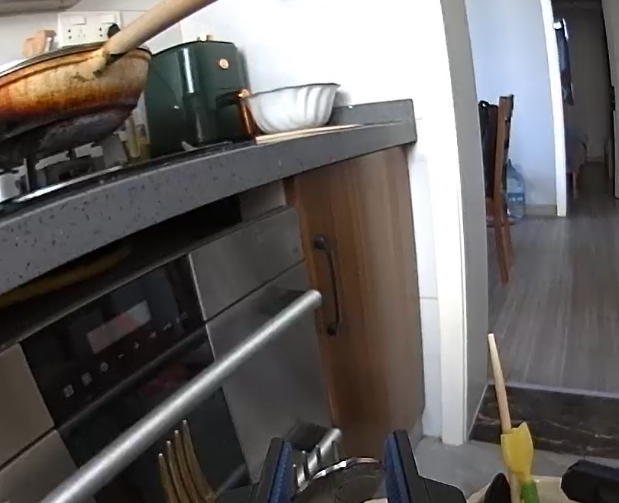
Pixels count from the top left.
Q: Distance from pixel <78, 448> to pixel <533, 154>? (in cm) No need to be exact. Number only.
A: 346
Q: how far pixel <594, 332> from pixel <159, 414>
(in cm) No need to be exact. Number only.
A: 166
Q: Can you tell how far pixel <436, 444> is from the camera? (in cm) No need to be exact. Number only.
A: 111
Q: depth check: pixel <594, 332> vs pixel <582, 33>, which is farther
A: pixel <582, 33>
